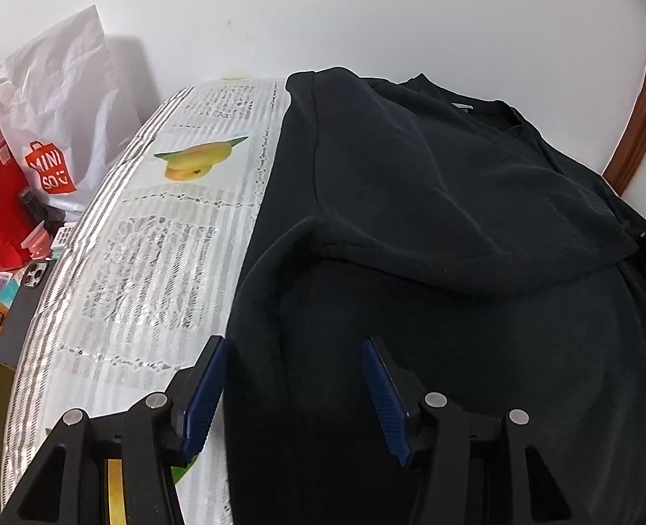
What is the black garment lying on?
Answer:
A newsprint-style sheet with fruit pictures
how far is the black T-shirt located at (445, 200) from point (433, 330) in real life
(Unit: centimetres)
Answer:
approx. 9.3 cm
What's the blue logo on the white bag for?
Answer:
The logo is red, reads MINI SO
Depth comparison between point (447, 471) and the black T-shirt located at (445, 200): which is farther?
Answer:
the black T-shirt located at (445, 200)
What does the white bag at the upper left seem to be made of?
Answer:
Thin plastic
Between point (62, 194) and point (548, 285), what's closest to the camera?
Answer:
point (548, 285)
